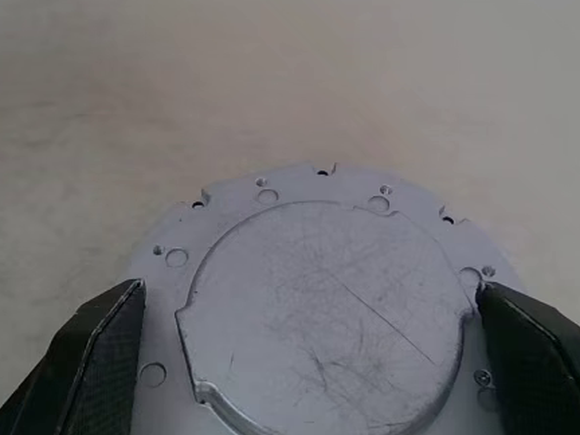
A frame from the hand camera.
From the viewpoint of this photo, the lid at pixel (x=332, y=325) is 96 millimetres away.
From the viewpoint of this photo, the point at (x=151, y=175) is 169 millimetres away.
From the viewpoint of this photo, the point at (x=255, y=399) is 87 millimetres away.
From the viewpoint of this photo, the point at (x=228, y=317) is 96 millimetres away.
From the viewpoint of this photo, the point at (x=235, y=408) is 86 millimetres away.
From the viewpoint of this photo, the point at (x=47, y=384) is 67 millimetres away.
